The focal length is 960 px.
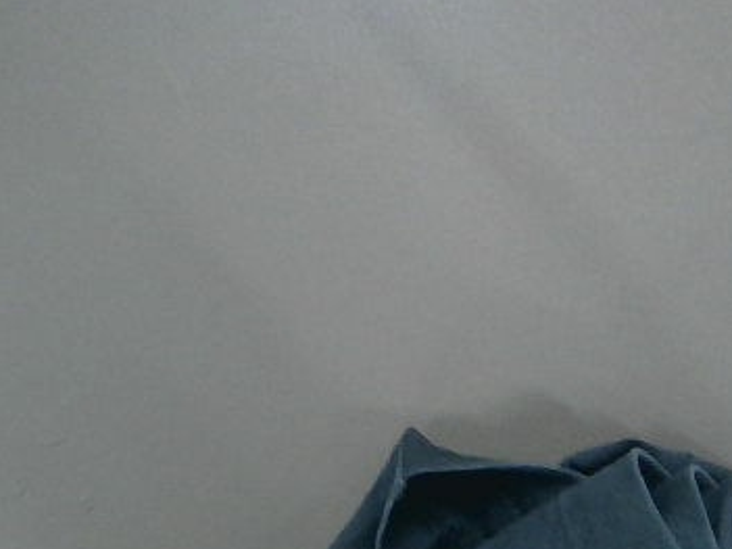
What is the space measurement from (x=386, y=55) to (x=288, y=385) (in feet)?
0.312

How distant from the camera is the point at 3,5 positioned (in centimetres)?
28.4

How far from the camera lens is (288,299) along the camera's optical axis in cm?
26.8

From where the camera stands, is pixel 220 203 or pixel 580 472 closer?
pixel 580 472

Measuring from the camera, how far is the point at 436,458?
252mm

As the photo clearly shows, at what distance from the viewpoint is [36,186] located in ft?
0.928

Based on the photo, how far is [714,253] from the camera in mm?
251

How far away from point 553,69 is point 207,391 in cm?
13.0

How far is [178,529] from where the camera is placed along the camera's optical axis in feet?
0.901

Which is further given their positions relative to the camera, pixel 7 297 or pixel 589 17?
pixel 7 297

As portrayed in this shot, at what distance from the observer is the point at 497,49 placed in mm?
261

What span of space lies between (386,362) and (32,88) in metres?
0.131

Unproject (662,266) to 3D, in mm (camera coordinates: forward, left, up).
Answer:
(251, -77, 2)

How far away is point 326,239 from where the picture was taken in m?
0.267

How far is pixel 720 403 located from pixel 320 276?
111 millimetres

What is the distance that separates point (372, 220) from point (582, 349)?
0.218 ft

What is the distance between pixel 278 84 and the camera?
0.890ft

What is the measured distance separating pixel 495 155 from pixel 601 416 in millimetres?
75

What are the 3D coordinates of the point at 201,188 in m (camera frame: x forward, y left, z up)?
(0.274, 0.047, 0.024)

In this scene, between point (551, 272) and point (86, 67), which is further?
point (86, 67)

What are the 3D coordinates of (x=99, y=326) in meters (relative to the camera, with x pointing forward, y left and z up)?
(0.278, 0.077, -0.015)
